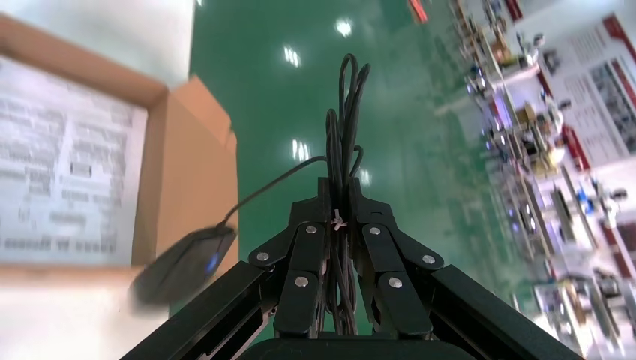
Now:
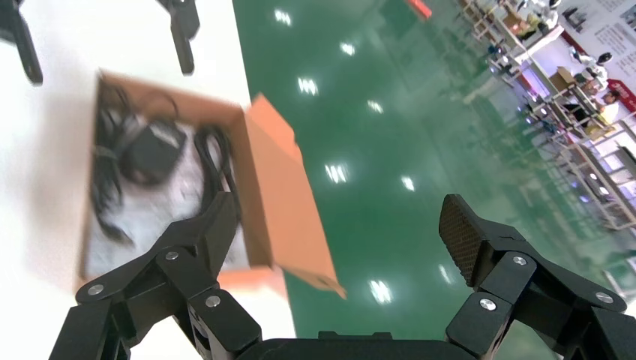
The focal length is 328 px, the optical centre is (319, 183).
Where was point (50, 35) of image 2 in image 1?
out of view
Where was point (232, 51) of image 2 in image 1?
[183, 10]
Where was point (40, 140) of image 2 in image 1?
out of view
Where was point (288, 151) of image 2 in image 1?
[219, 137]
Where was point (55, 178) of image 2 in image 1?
out of view
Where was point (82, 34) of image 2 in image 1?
out of view
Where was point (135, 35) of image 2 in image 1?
out of view
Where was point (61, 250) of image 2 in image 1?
out of view
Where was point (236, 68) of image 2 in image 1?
[182, 31]
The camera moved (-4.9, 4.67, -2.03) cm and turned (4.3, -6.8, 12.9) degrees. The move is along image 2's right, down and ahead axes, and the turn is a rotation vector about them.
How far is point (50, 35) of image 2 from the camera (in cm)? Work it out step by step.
Same point in image 1: out of view, so can't triangulate
Depth ≈ 39.2 cm
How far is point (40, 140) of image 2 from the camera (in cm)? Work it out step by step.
Same point in image 1: out of view, so can't triangulate
Depth ≈ 32.5 cm
